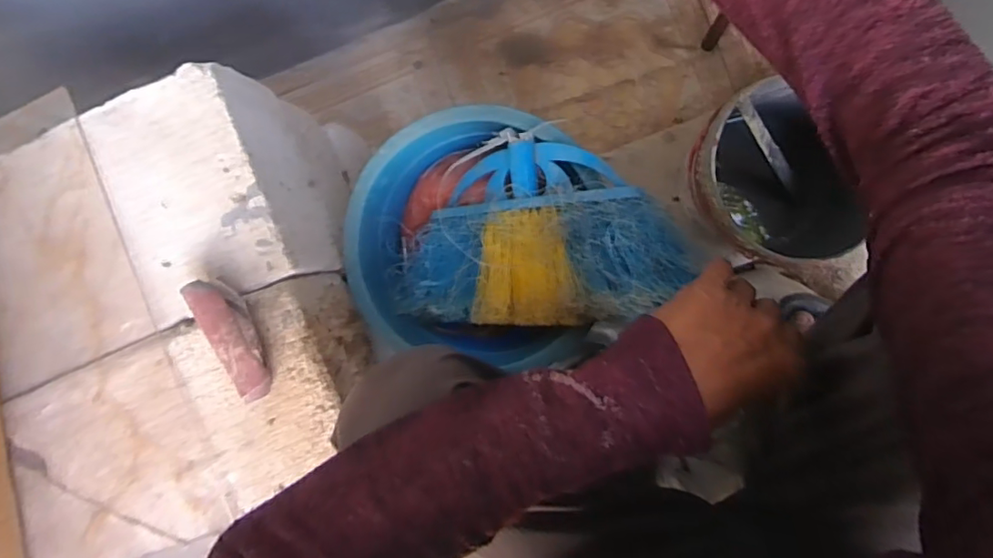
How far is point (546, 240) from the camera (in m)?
0.464
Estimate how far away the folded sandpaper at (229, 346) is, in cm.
43.7
